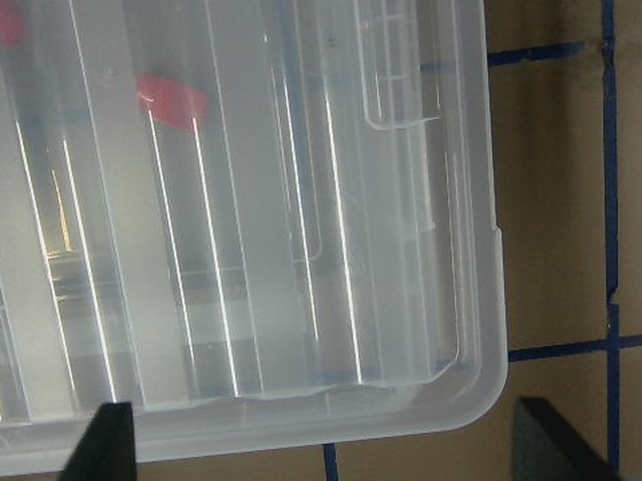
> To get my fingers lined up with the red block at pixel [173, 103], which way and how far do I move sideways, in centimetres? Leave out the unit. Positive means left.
+7.3
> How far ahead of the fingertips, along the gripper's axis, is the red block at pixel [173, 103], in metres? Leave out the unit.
0.223
